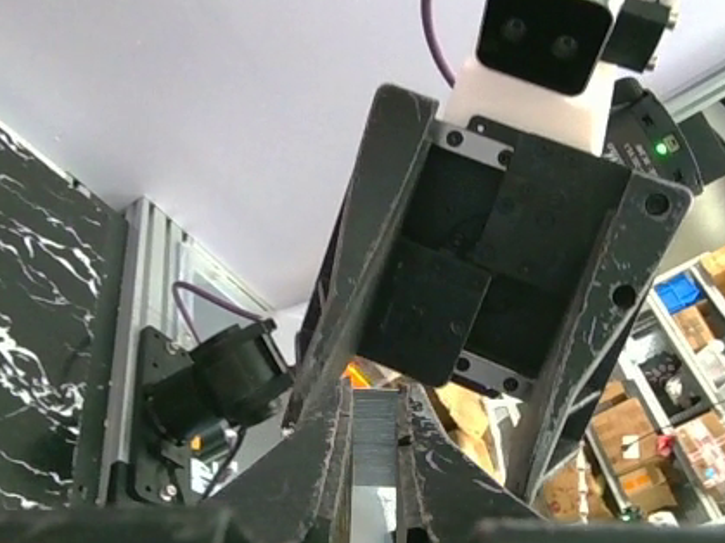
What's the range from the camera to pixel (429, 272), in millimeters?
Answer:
I'd say 252 millimeters.
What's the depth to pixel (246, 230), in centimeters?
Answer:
About 92.9 centimeters from the camera.
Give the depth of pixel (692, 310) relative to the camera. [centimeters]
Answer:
The camera is 395.7 centimeters from pixel (692, 310).
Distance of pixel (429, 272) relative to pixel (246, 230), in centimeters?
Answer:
Close to 70.3 centimeters.
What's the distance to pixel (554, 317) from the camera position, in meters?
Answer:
Approximately 0.249 meters.
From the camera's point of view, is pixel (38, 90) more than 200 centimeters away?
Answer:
no
